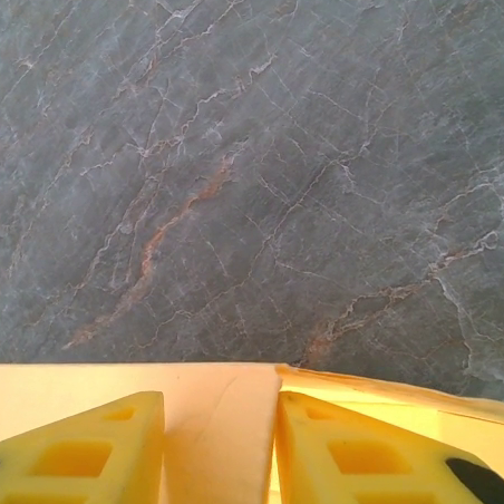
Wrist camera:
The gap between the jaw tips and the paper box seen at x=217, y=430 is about 6 mm.
